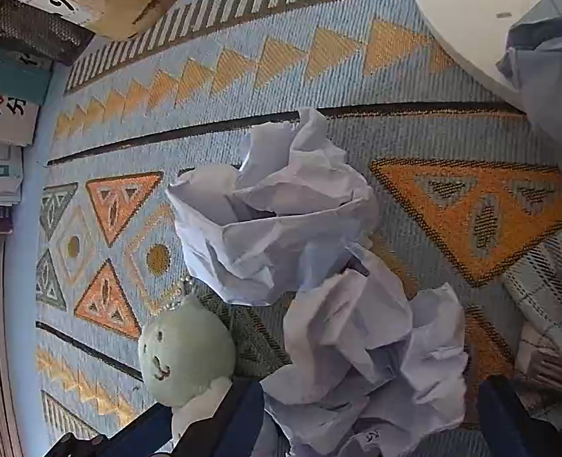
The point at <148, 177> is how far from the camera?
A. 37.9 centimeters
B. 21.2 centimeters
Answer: B
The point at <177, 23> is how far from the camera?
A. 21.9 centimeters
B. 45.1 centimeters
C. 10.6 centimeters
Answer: A
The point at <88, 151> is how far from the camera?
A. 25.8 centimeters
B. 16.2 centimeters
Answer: A
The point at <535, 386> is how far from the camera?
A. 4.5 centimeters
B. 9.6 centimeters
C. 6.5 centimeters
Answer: B
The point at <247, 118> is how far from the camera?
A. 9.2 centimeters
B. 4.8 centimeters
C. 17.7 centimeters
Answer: C
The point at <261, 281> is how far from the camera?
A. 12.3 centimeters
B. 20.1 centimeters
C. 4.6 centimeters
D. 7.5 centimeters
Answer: A
